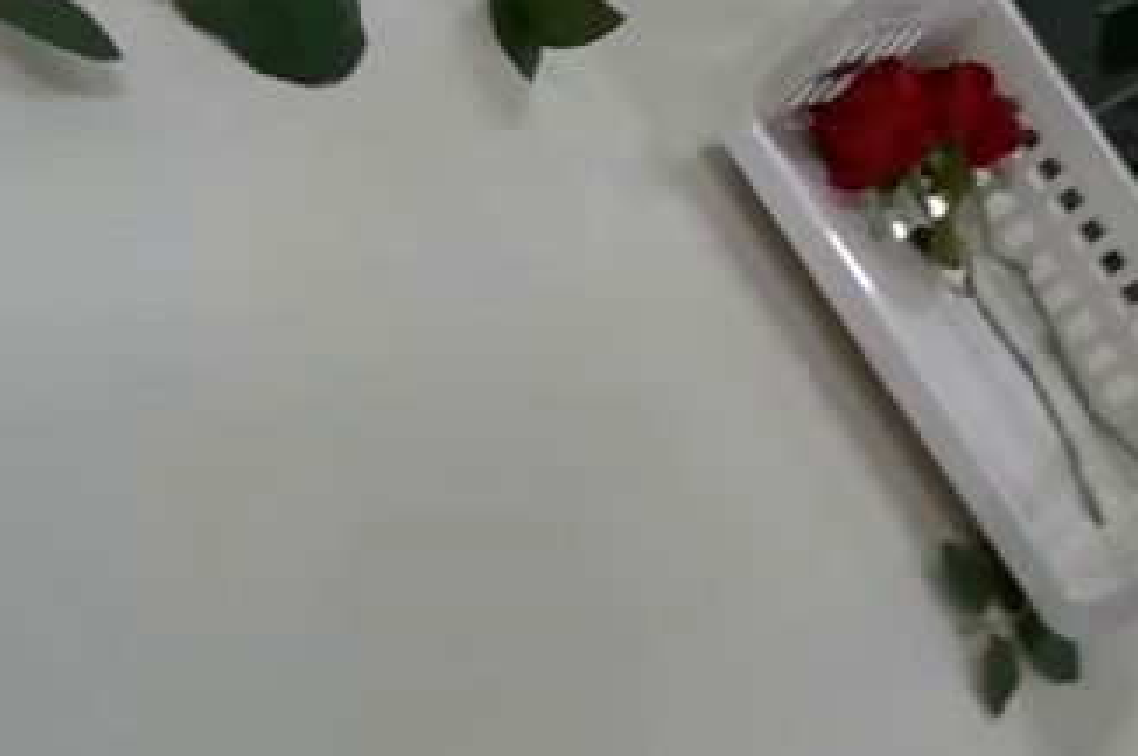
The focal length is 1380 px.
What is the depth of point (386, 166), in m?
0.577
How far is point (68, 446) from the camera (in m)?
0.411
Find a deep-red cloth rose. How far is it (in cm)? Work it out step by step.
Location: (877, 124)
Endpoints: (819, 156), (932, 100)
Apparent span = √((932 − 819)² + (156 − 100)²) = 126 px
Physical span ≈ 7.4 cm
Depth = focal length × physical span / apparent span = 1380 × 7.4 / 126 = 81.0 cm
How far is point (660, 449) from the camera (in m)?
0.608
